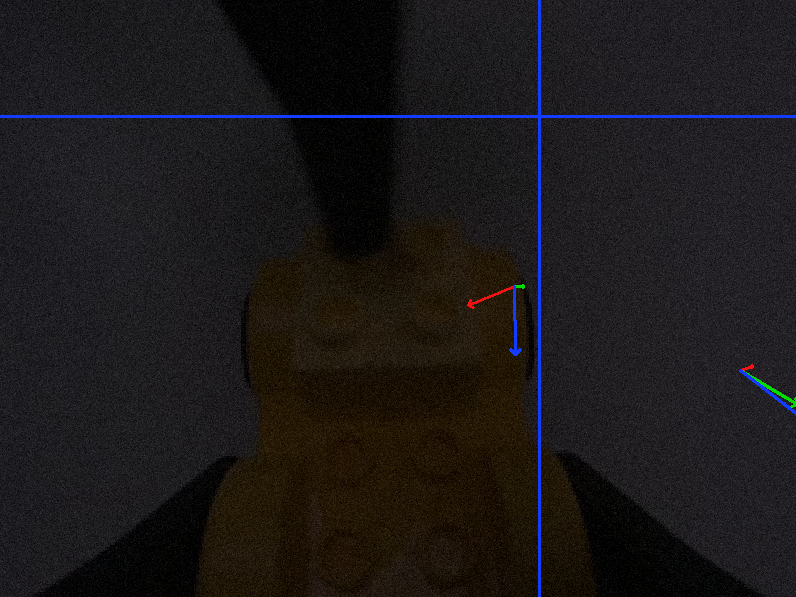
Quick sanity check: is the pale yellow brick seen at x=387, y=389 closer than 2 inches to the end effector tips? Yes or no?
Yes
